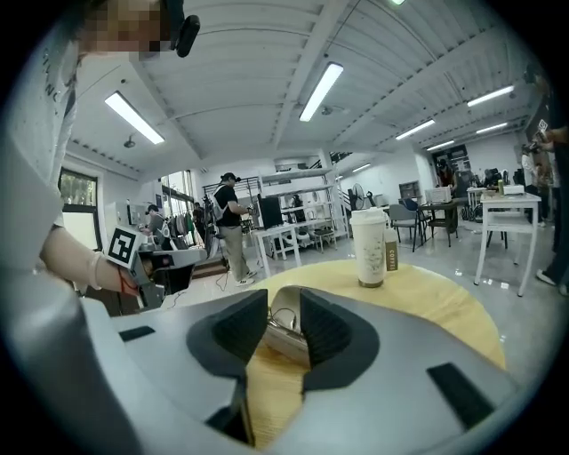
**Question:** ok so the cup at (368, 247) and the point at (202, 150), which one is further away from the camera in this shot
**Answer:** the point at (202, 150)

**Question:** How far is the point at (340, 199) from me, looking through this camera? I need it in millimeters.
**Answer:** around 3678 mm

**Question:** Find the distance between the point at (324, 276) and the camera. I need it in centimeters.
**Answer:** around 41.7 cm

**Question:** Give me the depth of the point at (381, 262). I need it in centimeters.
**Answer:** around 27.3 cm

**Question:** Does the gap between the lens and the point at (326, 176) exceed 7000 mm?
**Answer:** no

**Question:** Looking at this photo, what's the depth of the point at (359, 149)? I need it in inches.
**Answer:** around 147.6 in

